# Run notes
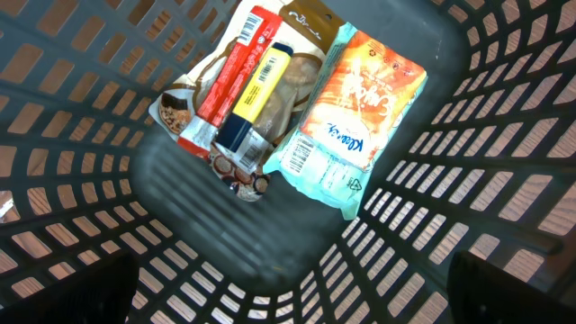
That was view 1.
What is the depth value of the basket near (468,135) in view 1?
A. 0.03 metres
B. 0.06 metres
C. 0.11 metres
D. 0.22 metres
D
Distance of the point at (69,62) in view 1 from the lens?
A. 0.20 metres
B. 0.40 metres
A
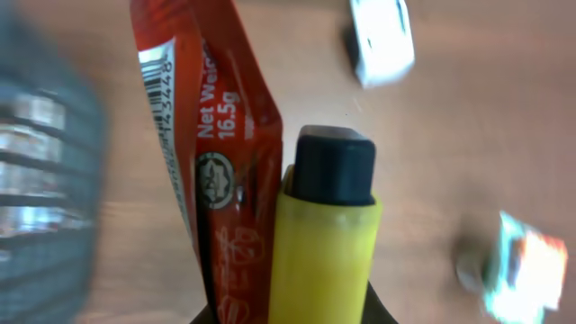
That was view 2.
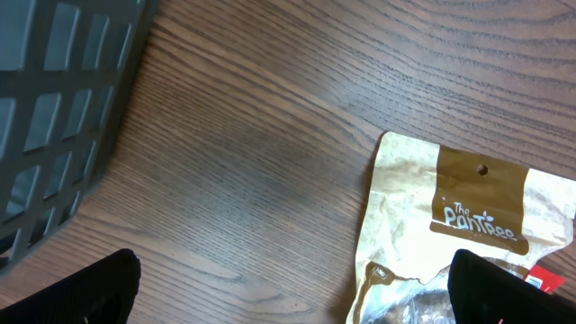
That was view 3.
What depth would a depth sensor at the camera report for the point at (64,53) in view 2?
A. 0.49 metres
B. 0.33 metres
A
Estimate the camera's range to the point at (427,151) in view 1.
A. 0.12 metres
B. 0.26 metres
B
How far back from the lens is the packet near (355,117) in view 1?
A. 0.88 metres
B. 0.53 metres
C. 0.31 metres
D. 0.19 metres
D
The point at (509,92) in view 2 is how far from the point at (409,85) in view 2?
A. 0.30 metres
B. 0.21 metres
B
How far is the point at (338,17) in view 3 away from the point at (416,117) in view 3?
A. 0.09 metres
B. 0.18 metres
A
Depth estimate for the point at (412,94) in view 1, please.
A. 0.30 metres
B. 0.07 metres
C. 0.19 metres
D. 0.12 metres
C
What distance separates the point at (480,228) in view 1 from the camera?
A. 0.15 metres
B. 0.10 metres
A
